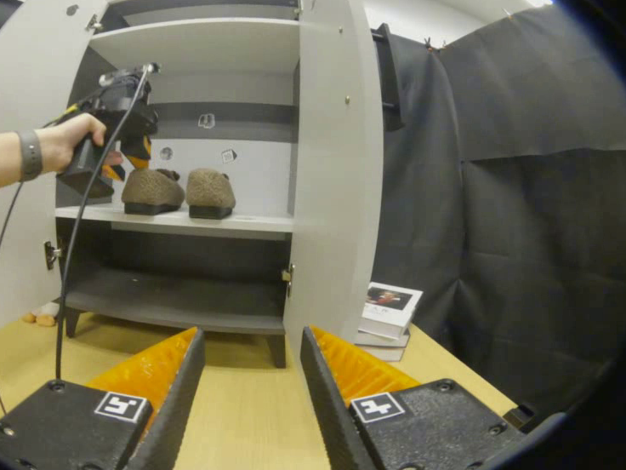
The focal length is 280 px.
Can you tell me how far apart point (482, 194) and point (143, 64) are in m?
1.287

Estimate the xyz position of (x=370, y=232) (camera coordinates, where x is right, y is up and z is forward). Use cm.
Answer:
(4.3, 0.2, 19.9)

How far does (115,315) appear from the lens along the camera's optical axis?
0.377 metres

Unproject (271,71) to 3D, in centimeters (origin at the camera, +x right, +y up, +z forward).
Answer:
(-8.3, 49.6, 60.3)

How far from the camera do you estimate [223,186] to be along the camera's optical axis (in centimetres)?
39.5

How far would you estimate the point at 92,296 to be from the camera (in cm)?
40.1

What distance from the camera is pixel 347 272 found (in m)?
0.215

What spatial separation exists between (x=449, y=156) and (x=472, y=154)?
112 millimetres

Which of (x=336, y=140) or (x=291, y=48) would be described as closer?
(x=336, y=140)

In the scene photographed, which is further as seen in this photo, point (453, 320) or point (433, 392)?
point (453, 320)

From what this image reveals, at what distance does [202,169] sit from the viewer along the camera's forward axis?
14.75 inches

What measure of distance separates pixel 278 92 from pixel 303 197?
458 mm

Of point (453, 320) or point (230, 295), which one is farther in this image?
point (453, 320)

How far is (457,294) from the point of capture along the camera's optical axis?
1.113m

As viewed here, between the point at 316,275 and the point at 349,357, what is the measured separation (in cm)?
18.5

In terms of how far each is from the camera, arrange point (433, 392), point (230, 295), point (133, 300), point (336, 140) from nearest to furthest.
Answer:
point (433, 392) < point (336, 140) < point (133, 300) < point (230, 295)

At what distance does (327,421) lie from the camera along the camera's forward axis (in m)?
0.079

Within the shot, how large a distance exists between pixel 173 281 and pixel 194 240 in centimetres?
13.8

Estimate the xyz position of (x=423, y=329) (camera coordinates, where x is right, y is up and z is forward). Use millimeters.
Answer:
(547, -500, 1153)

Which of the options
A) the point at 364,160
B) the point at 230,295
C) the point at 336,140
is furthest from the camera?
the point at 230,295

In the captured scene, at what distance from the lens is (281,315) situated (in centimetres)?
49.5

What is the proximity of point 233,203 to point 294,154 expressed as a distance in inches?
8.56

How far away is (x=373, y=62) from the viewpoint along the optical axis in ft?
0.581
